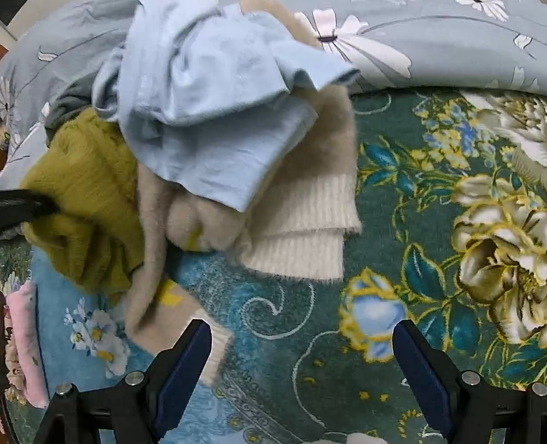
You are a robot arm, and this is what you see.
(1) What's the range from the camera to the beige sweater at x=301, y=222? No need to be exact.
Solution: 10 inches.
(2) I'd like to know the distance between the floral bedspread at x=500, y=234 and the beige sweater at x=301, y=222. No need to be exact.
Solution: 9 inches.
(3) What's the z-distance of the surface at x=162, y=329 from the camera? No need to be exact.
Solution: 11 inches.
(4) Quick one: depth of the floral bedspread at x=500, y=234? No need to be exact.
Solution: 8 inches.
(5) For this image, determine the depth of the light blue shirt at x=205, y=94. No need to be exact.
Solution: 6 inches.
